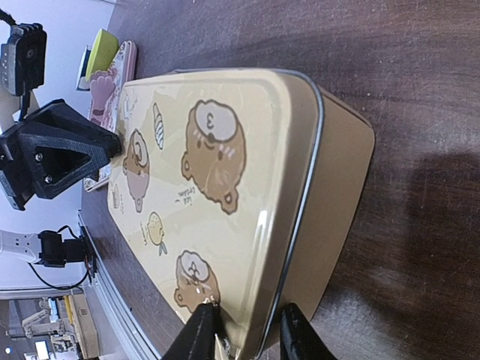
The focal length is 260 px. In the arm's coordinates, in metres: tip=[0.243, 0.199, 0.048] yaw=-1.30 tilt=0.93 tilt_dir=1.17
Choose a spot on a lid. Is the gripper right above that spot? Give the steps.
Lid: pixel (212, 172)
Going straight down, the gripper lands at: (247, 314)
Gap right in the image ≈ 0.003 m
Gap up in the image ≈ 0.055 m
Image right, in the arm's axes = (cos(yaw), sin(yaw)) = (cos(-1.30), sin(-1.30)) = (0.267, -0.964)
Image up, in the arm's axes = (-sin(yaw), cos(yaw)) = (0.964, 0.267)
Move = gap right × image right + gap up × image up = 0.003 × (0.267, -0.964) + 0.055 × (0.964, 0.267) = (0.054, 0.012) m
New position = tip + move = (0.243, 0.199) + (0.054, 0.012) = (0.297, 0.211) m
Distance to move = √(0.054² + 0.012²) = 0.055 m
Lined up (within 0.02 m)? 0.055 ≥ 0.02, so no
